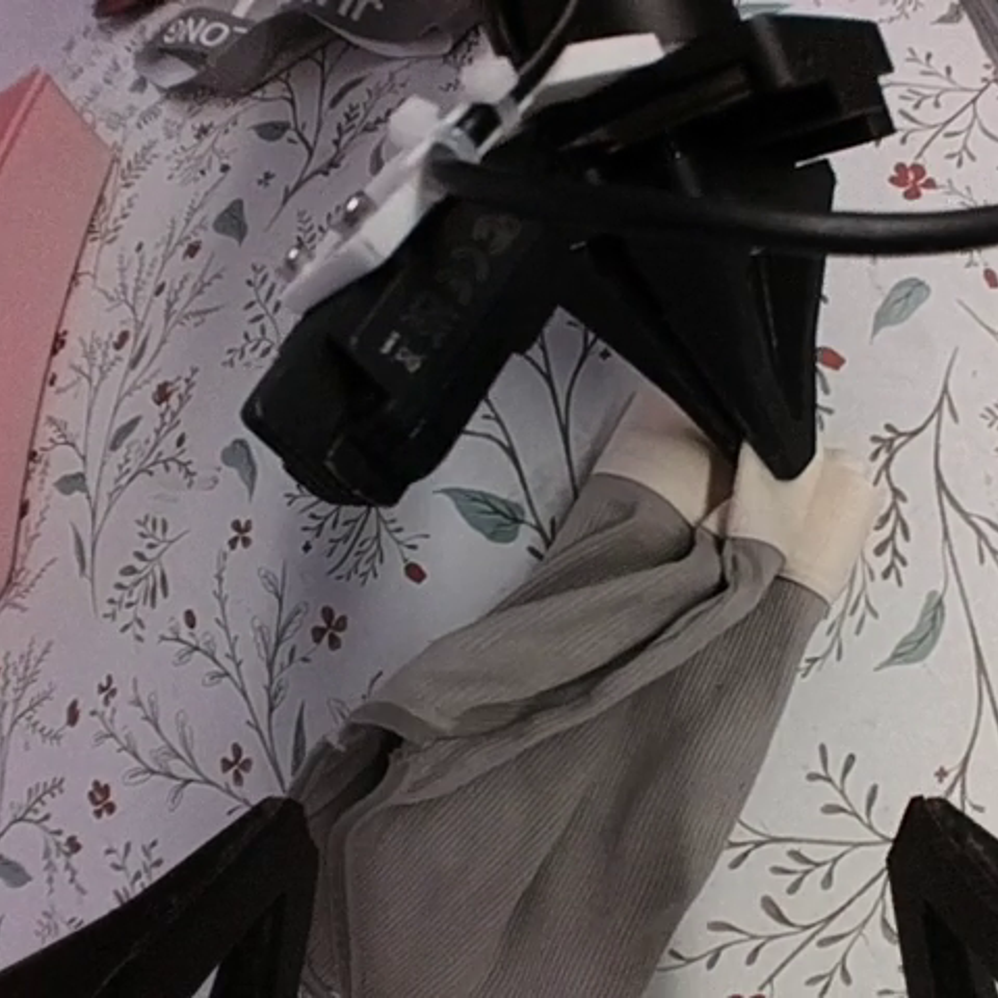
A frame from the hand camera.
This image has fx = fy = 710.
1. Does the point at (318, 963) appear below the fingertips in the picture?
Yes.
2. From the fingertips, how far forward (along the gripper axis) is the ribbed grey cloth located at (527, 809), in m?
0.062 m.
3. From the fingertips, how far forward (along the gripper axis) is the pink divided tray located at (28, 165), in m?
0.248 m.
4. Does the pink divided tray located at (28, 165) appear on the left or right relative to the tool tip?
Left.
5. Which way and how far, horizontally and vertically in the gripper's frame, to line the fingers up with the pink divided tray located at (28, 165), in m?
Left: 0.305 m / up: 0.129 m.
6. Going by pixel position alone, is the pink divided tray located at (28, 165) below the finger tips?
No.
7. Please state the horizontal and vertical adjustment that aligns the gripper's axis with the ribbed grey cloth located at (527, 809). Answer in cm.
Left: 2.1 cm / down: 6.8 cm.
